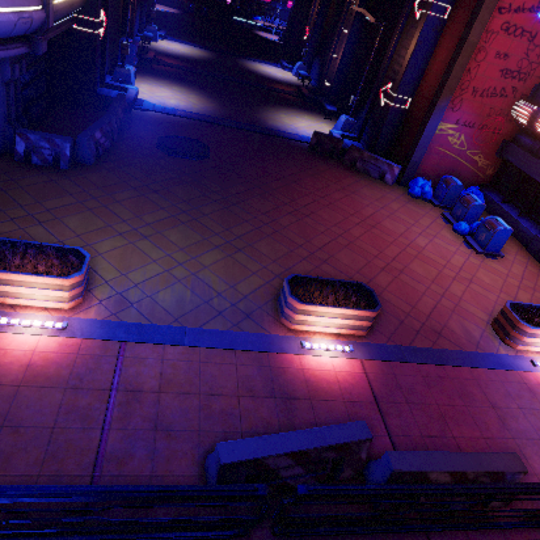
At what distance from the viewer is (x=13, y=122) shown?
12.0 m

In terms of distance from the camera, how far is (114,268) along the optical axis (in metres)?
9.64

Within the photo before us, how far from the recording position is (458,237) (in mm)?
15778

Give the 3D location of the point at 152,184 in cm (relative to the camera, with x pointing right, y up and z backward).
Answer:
(-371, 277, -1306)

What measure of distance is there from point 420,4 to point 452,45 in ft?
9.74

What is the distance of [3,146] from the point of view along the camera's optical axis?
477 inches

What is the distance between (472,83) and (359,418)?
570 inches

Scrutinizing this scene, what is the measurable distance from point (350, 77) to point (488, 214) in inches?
490

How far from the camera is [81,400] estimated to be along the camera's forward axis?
706 centimetres

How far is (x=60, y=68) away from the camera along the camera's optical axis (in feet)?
50.9

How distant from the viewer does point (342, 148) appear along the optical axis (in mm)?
19521

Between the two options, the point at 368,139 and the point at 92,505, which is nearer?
the point at 92,505

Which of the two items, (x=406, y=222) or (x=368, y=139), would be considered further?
(x=368, y=139)

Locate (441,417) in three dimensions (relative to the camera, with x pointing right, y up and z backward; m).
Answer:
(3.43, -2.90, -8.78)

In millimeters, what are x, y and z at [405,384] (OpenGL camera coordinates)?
(2881, -2376, -9214)

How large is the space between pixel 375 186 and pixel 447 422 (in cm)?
1125

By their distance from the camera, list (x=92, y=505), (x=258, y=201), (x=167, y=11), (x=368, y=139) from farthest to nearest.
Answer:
(x=167, y=11)
(x=368, y=139)
(x=258, y=201)
(x=92, y=505)

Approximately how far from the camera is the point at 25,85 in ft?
43.7

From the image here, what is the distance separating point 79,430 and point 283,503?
3283 millimetres

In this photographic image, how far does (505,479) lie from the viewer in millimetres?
7258

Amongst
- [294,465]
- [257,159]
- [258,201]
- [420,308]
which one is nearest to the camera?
[294,465]

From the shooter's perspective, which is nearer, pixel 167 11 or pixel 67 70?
pixel 67 70

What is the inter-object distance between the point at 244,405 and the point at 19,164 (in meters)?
9.74
